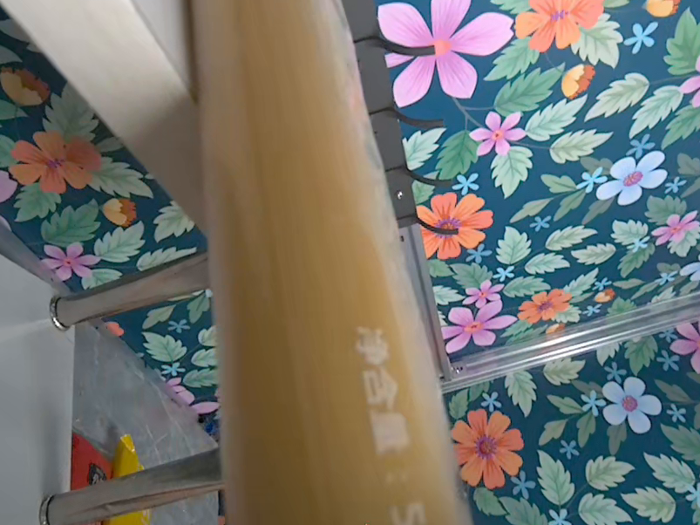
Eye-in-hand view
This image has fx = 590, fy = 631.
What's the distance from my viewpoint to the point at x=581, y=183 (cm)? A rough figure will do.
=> 71
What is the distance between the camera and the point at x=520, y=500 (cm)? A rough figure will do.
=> 89
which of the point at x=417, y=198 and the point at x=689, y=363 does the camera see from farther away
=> point at x=689, y=363
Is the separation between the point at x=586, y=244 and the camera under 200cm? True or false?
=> True
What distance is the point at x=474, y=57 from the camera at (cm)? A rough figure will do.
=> 55
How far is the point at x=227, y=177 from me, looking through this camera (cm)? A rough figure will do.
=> 9
